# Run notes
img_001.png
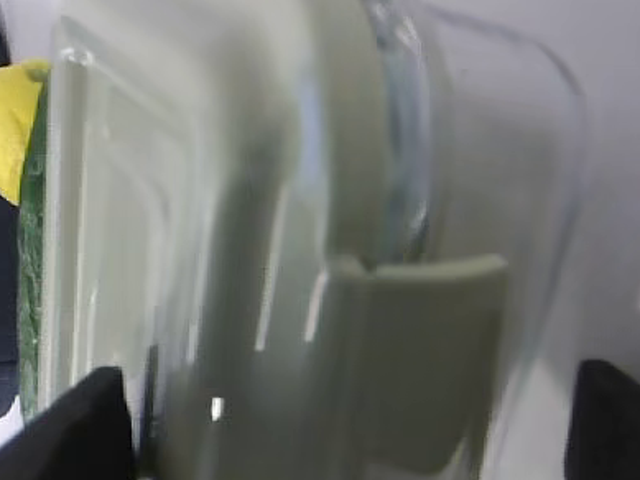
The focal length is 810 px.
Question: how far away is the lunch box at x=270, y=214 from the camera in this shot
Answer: 0.087m

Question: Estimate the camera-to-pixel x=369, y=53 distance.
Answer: 0.082m

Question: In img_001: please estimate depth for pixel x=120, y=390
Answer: 0.112m

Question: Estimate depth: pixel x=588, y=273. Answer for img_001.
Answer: 0.122m

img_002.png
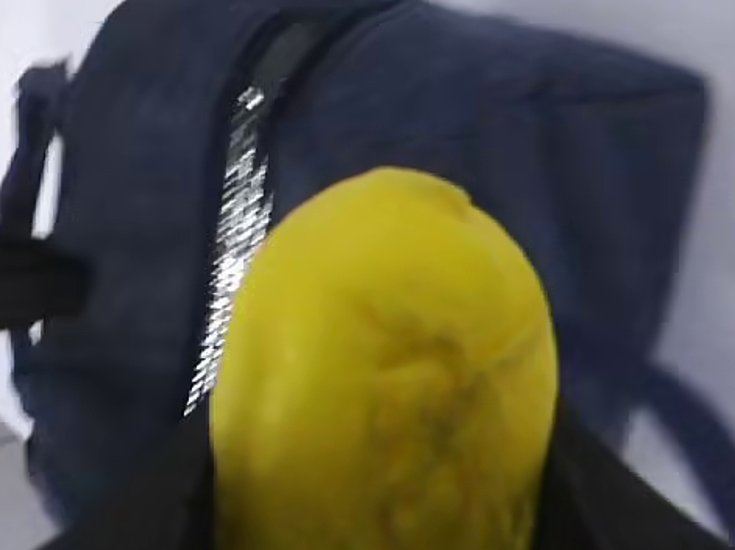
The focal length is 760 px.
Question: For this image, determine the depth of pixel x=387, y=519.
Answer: 0.089m

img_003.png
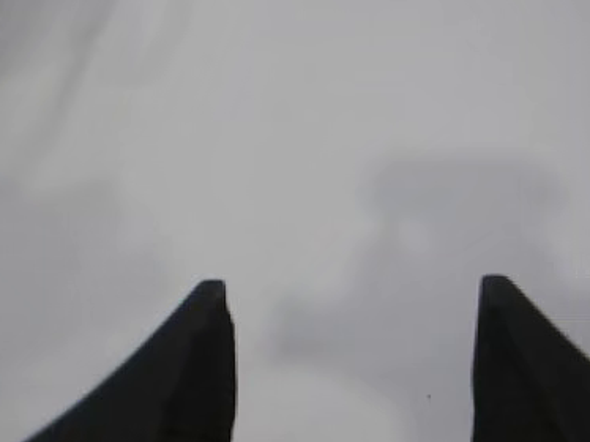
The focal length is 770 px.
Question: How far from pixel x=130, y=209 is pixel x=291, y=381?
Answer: 0.128m

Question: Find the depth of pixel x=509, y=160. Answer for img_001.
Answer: 0.133m

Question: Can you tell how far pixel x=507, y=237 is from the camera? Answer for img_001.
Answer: 0.134m

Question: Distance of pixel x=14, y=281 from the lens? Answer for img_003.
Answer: 0.398m

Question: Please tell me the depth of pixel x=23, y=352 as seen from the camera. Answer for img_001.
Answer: 0.285m

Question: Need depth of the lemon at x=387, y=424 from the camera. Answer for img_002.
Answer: 0.088m

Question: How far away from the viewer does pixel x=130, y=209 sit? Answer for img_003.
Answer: 0.421m

